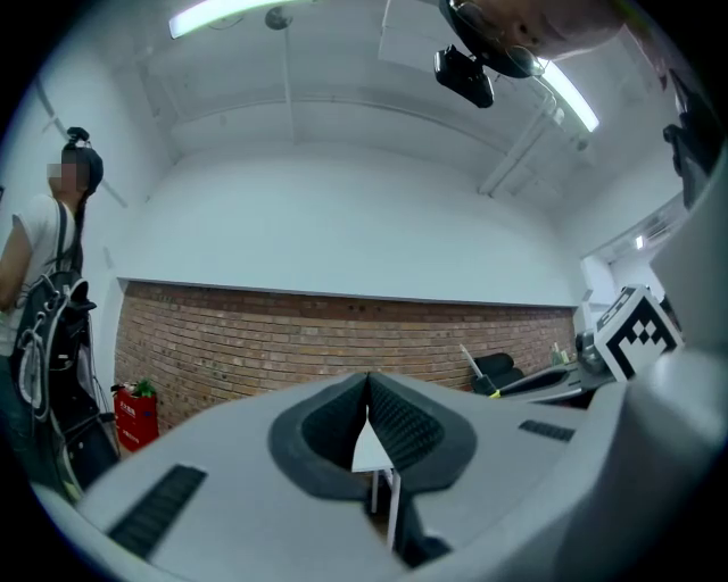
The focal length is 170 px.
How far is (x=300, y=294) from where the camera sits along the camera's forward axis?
1095mm

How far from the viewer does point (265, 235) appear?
1043mm

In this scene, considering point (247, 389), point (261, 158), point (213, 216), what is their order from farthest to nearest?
point (261, 158), point (213, 216), point (247, 389)

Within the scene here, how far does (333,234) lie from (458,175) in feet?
5.68

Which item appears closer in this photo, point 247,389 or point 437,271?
point 247,389

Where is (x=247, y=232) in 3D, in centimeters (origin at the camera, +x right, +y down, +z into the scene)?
(-81.9, -40.4, 103.0)

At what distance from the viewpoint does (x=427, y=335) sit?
44.70 inches

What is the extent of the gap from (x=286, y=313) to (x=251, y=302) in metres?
0.26

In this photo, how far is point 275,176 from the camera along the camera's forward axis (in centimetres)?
122.7

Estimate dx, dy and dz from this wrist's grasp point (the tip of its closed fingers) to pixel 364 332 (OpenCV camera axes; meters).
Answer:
(-0.010, 0.219, 0.972)

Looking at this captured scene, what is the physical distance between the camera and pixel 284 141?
141.3cm

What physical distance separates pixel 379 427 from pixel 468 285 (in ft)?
4.36

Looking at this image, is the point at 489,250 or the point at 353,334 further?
the point at 489,250

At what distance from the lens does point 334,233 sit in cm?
112.7

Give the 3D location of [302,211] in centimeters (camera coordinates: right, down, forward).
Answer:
(-45.6, -57.0, 114.5)

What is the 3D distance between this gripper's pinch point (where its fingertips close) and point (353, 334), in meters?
0.99

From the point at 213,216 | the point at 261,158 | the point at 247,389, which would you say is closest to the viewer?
the point at 247,389

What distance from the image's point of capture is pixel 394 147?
5.013ft

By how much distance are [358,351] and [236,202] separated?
4.809 ft

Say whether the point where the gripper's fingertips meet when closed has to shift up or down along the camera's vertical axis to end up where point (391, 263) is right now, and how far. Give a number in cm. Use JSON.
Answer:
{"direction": "up", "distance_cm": 23.3}

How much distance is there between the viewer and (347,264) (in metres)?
1.07

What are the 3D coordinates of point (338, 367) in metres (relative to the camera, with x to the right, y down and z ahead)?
(-0.161, 0.475, 0.988)

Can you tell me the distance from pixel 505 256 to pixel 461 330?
906 millimetres

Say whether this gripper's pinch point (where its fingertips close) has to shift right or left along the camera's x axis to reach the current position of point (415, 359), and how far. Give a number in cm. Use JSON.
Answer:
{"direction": "right", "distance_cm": 33.1}

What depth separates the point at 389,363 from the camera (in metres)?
1.04

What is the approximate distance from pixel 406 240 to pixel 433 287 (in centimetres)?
39.0
